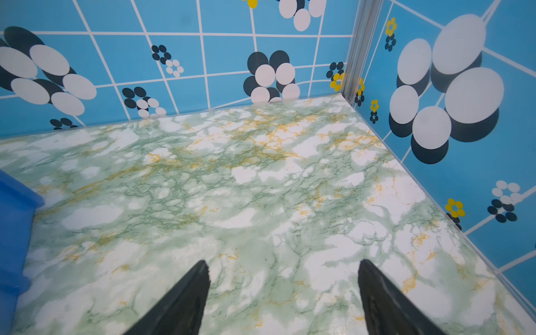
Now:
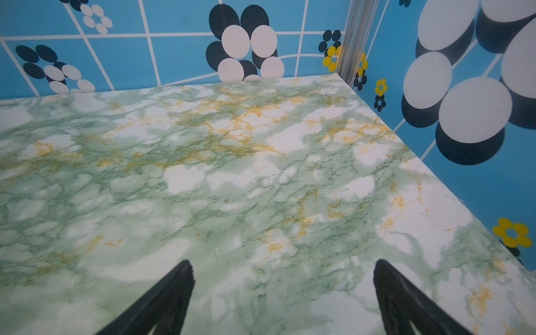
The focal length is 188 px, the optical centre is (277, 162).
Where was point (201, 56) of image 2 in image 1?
[239, 87]
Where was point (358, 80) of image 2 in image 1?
[358, 98]
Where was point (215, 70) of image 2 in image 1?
[249, 96]
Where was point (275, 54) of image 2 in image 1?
[293, 82]
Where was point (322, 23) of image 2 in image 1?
[328, 58]
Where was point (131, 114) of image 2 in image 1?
[199, 133]
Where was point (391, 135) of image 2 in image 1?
[378, 143]
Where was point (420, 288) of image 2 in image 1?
[386, 233]
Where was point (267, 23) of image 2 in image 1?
[288, 61]
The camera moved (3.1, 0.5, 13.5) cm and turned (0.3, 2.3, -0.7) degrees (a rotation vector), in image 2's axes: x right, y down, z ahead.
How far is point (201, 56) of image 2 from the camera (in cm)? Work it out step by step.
Same point in image 1: (239, 87)
Lens distortion: small, but non-square pixels can throw off triangulation
Depth ≈ 36.8 cm
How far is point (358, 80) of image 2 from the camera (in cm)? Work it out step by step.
Same point in image 1: (358, 98)
Lens distortion: small, but non-square pixels can throw off triangulation
Depth ≈ 44.0 cm
